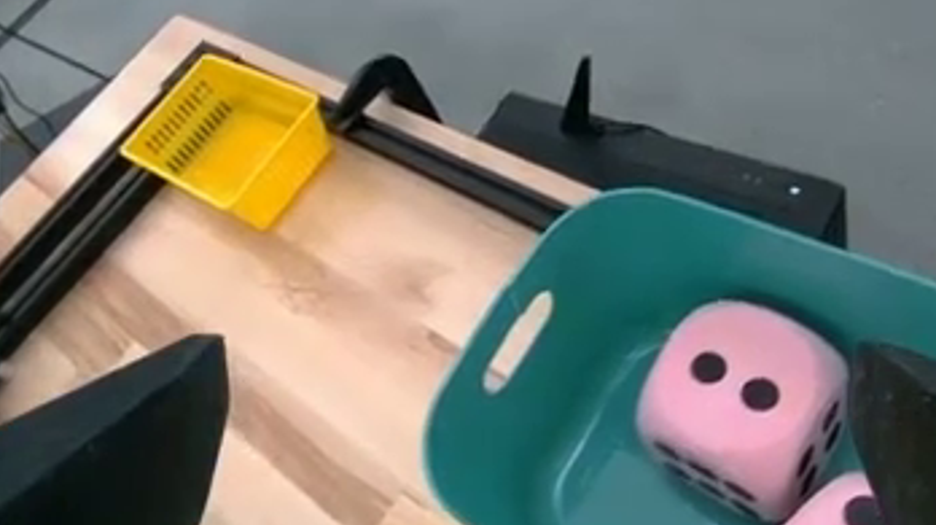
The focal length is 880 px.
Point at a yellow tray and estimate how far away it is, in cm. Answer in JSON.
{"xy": [229, 138], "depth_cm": 76.4}
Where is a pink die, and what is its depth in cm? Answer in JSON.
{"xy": [749, 378], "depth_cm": 40.9}
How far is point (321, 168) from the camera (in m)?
0.71
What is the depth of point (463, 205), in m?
0.64
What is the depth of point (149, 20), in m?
2.59
